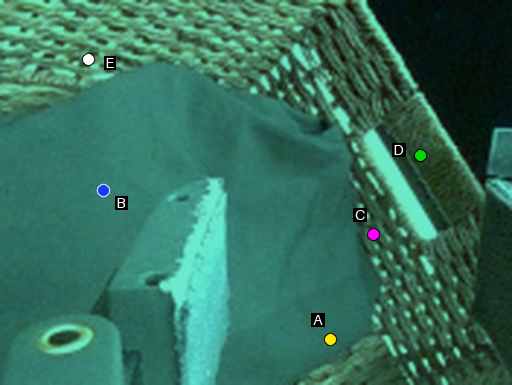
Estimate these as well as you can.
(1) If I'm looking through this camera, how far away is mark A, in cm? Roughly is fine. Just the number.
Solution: 34
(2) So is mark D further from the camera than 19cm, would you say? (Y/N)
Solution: Y
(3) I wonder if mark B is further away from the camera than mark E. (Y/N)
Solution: N
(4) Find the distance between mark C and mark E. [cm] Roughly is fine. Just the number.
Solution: 21
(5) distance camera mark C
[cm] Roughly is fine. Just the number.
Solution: 42
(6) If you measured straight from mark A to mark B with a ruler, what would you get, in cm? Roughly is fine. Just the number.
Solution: 16
